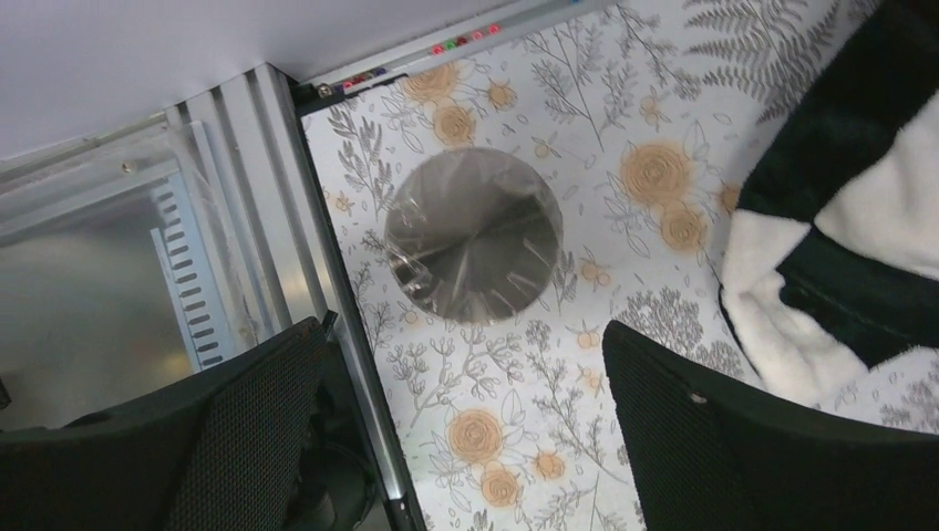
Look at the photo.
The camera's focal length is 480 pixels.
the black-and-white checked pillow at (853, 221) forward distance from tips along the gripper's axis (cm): 11
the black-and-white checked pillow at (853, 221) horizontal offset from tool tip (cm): right by 22
